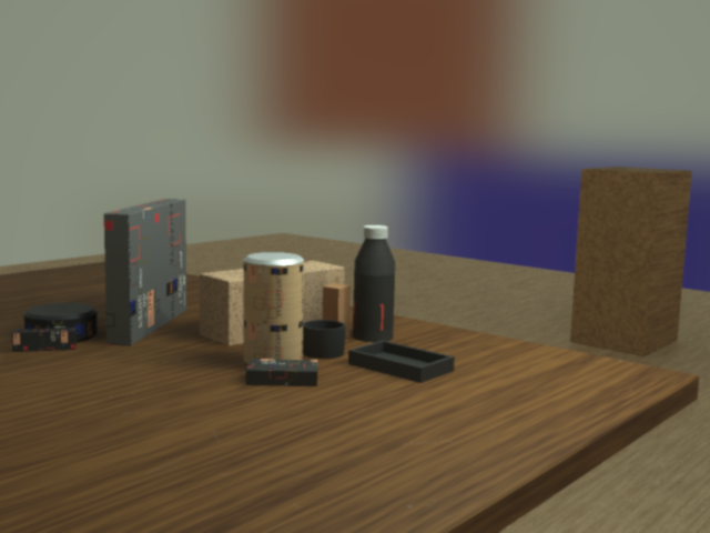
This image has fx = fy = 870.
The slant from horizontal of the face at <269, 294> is 90°.
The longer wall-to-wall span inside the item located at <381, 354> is 3.7in.
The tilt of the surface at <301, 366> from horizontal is 2°.
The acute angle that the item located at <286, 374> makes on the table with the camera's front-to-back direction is 89°.
